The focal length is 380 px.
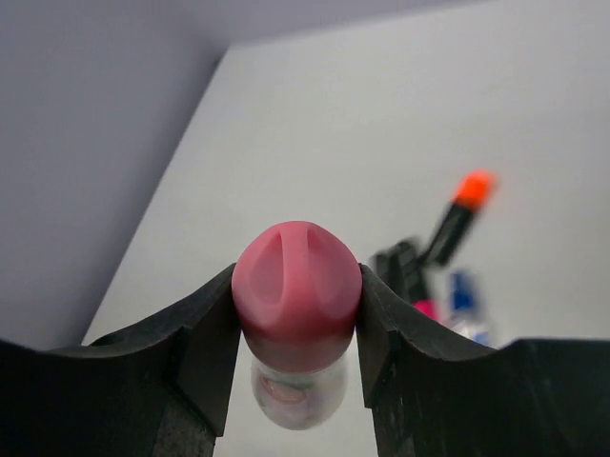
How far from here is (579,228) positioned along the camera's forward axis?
0.328 m

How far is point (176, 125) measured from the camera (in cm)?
80.6

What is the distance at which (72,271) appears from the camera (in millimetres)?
689

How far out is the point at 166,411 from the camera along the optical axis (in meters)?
0.070

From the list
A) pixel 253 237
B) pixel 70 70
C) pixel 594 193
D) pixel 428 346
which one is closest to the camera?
pixel 428 346

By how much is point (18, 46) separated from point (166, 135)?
0.273 meters

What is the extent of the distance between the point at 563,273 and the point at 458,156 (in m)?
0.162

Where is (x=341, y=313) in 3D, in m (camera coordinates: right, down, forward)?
(0.009, 0.027, 0.115)

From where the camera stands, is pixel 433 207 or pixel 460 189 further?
pixel 433 207

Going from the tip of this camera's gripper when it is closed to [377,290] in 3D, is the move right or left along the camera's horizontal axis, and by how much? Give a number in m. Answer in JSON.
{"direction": "right", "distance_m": 0.025}

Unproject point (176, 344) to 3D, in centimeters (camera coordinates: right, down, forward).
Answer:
(-2.8, 2.4, 7.6)

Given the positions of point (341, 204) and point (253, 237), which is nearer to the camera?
point (341, 204)

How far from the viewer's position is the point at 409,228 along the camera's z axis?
0.416 m

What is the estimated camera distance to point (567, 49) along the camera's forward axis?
0.397m

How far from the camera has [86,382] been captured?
0.155ft

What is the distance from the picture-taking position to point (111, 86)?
0.697 metres

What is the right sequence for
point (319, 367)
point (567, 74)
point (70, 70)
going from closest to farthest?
point (319, 367) → point (567, 74) → point (70, 70)

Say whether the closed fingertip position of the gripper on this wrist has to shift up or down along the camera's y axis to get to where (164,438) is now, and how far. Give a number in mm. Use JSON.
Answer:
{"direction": "down", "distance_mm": 23}

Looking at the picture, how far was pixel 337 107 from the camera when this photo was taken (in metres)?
0.554

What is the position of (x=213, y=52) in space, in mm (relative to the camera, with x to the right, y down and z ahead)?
(-221, -385, 826)

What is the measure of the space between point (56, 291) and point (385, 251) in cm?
61.0

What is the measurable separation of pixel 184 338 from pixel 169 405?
1.3 cm

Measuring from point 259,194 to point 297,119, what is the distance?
135mm

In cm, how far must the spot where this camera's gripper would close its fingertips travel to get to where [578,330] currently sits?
27.5

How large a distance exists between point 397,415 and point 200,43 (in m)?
0.900

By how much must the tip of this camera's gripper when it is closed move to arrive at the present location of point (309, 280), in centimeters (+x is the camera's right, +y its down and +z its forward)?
(0.5, -0.2, -3.4)

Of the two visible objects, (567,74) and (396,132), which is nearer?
(567,74)
